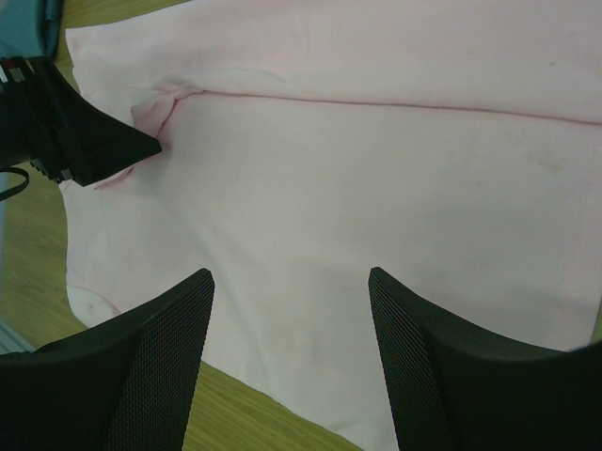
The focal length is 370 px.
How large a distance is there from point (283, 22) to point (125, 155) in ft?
0.601

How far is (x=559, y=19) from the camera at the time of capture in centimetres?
20.2

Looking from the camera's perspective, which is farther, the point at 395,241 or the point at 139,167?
the point at 139,167

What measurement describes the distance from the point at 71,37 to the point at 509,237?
0.563m

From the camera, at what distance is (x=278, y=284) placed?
12.00 inches

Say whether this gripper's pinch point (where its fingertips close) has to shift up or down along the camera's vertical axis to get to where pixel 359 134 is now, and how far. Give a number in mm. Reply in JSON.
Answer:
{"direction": "up", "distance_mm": 86}

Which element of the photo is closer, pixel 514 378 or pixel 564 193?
pixel 514 378

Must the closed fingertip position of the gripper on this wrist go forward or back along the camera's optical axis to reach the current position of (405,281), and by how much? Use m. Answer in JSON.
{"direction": "forward", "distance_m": 0.099}

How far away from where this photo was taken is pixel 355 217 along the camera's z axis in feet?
0.881

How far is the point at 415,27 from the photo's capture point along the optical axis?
244 mm

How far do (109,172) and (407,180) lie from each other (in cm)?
25.6

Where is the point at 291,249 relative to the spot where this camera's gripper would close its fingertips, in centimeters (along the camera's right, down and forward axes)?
(-0.4, -0.2, 14.9)

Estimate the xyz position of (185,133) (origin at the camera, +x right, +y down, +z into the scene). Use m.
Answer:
(-0.116, -0.094, 0.367)

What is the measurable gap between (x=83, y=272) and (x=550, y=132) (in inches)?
20.02

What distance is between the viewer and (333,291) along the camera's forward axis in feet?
0.912

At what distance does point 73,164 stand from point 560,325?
358mm

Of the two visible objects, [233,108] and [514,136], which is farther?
[233,108]

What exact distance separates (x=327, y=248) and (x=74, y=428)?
0.225 m

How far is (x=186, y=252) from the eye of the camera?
0.366m

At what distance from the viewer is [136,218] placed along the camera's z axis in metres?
0.411

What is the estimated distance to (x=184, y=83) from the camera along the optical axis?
363mm

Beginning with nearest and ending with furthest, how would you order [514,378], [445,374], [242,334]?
[514,378], [445,374], [242,334]

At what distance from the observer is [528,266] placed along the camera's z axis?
210 mm

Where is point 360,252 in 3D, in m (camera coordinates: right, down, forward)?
(0.041, 0.017, 0.266)

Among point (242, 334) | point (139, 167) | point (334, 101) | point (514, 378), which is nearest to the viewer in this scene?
point (514, 378)

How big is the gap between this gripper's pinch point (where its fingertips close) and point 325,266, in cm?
13.5

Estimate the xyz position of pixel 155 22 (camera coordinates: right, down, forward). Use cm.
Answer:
(-15.6, -21.9, 39.1)
